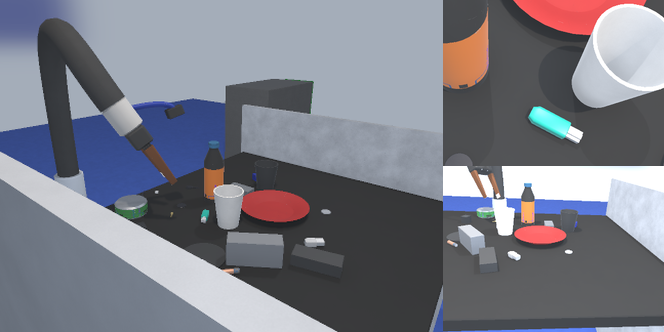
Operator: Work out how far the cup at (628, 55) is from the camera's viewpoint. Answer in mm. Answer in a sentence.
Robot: The range from the camera to the cup at (628, 55) is 271 millimeters.
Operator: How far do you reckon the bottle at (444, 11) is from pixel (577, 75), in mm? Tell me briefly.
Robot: Straight-line distance, the bottle at (444, 11) to pixel (577, 75): 148 millimeters.
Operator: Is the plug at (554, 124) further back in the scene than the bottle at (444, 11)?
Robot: yes
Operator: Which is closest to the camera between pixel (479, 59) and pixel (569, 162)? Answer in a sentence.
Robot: Depth-wise, of pixel (479, 59) and pixel (569, 162), the nearer is pixel (479, 59).
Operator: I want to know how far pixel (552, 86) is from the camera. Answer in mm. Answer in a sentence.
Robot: The distance from the camera to pixel (552, 86) is 285 millimeters.
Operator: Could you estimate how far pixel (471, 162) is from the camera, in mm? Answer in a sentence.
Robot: Pixel (471, 162) lies at roughly 238 millimeters from the camera.
